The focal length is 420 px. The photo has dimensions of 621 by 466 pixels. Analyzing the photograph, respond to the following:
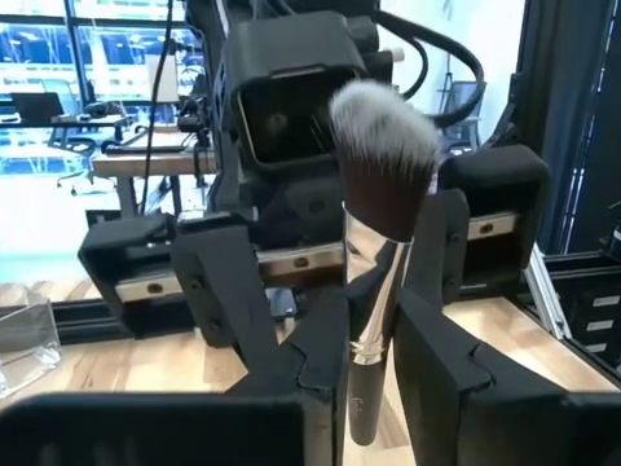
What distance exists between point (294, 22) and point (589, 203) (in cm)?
271.1

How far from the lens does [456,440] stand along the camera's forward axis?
62 mm

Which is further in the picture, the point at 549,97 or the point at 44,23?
the point at 44,23

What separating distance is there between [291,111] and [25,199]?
4.270 meters

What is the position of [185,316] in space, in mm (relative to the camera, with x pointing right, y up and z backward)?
(-57, -39, -196)

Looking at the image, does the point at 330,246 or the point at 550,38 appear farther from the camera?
the point at 550,38

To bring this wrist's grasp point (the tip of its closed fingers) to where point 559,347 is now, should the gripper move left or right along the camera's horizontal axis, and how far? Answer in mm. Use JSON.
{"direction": "right", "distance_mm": 270}

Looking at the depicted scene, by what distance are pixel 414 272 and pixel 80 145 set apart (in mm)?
4001

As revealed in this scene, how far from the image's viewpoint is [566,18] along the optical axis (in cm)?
47.0

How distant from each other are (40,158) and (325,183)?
412.8 cm

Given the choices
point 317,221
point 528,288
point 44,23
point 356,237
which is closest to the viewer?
point 356,237

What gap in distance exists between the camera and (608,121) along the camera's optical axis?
2162 mm

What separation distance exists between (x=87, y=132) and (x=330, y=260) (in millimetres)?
3896

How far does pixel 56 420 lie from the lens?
1.44 inches

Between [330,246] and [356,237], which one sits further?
[330,246]

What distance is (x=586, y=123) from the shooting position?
229.6cm

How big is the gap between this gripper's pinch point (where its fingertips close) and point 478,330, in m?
0.445

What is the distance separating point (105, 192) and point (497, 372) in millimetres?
4027

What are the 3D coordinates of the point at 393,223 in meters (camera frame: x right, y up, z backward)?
(0.016, 0.002, -0.080)

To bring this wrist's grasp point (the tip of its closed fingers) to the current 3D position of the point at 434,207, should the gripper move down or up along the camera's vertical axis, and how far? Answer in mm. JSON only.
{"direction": "up", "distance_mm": 29}

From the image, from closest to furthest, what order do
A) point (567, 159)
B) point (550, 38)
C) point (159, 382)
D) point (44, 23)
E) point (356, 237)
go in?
point (356, 237) → point (159, 382) → point (550, 38) → point (567, 159) → point (44, 23)

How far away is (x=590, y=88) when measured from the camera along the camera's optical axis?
2.246 meters

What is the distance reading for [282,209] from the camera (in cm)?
17.5

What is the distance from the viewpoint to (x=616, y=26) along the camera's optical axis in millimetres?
2060

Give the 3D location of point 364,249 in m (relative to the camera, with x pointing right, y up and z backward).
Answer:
(0.011, -0.003, -0.086)

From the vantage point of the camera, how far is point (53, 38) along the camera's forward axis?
11.478 ft

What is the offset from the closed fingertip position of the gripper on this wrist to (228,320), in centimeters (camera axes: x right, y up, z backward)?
(-4.4, -0.9, -3.3)
